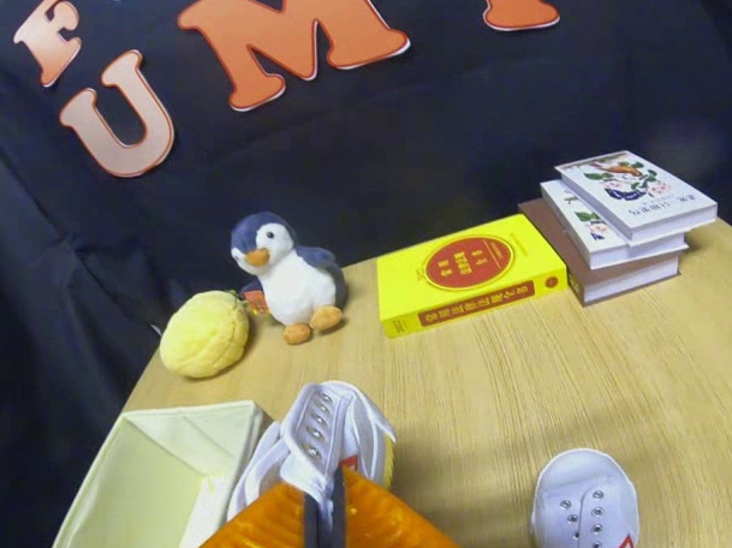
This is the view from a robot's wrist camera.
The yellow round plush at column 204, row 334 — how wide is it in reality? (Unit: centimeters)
about 14.8 centimeters
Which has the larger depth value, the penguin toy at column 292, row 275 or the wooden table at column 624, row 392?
the penguin toy
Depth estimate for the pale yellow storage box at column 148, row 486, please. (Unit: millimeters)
about 363 millimeters
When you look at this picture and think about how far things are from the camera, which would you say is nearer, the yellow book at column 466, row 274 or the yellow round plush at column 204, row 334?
the yellow book
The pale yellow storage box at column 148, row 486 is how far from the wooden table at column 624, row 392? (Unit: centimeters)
about 51.0 centimeters
